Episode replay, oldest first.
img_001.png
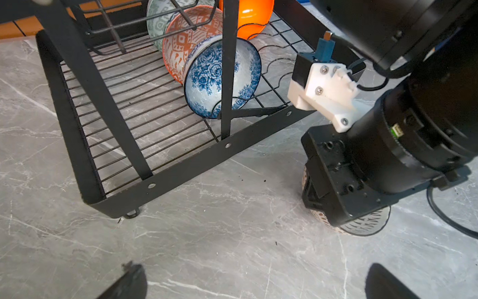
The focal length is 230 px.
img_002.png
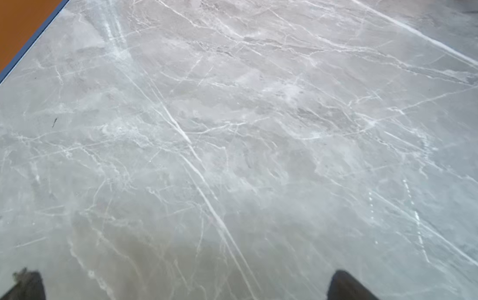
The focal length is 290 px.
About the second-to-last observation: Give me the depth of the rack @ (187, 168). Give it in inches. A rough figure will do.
Approx. 11 inches.
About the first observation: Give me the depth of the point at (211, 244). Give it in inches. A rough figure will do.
Approx. 11 inches.
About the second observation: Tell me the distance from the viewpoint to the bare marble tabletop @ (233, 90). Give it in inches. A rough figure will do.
Approx. 9 inches.
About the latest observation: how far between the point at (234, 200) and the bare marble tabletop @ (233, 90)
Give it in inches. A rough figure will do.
Approx. 3 inches.
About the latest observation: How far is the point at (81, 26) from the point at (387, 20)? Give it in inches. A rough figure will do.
Approx. 11 inches.
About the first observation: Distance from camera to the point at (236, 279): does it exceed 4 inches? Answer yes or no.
Yes.
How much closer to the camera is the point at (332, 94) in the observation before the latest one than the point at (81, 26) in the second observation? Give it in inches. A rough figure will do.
3 inches.
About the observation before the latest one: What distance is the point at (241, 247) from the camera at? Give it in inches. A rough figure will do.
Approx. 11 inches.
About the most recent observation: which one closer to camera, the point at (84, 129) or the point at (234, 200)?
The point at (234, 200).
